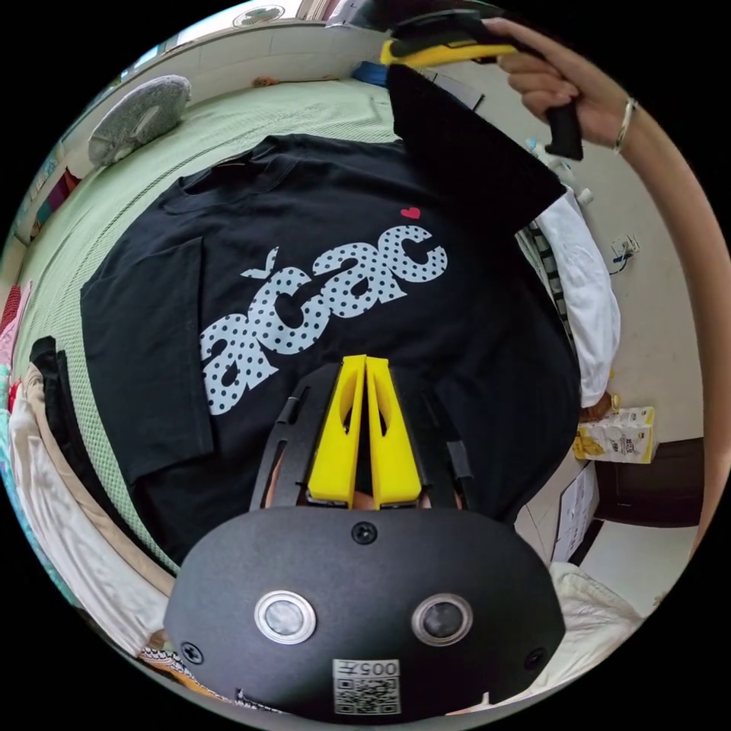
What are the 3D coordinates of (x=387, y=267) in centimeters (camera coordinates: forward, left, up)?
(23.5, -2.1, 11.9)

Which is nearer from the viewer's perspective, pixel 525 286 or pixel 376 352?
pixel 376 352

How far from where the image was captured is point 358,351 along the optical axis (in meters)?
0.214

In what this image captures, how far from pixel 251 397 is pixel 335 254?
18.0 centimetres

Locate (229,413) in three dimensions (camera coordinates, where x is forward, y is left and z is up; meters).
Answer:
(0.179, 0.137, -0.044)

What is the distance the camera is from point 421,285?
0.786ft

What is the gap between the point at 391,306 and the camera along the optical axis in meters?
0.229

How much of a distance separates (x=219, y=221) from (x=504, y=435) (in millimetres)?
463

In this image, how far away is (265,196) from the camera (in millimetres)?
214

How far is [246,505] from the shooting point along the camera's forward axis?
17.1cm

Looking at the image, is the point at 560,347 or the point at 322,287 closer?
the point at 322,287

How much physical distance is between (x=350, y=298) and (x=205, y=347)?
0.536 feet

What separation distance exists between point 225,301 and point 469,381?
0.959ft

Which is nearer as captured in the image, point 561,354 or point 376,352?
point 376,352

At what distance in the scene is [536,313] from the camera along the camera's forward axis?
281mm

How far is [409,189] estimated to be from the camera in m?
0.250

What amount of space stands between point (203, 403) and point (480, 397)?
0.305 meters

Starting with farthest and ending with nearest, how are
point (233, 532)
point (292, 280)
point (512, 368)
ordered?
point (512, 368), point (292, 280), point (233, 532)

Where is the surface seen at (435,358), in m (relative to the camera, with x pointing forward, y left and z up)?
(0.232, -0.073, 0.012)

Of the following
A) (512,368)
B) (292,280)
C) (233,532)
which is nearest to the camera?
(233,532)

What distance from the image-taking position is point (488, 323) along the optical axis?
0.825 ft

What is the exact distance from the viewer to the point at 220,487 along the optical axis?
0.165 m

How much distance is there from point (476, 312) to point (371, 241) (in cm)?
16.0
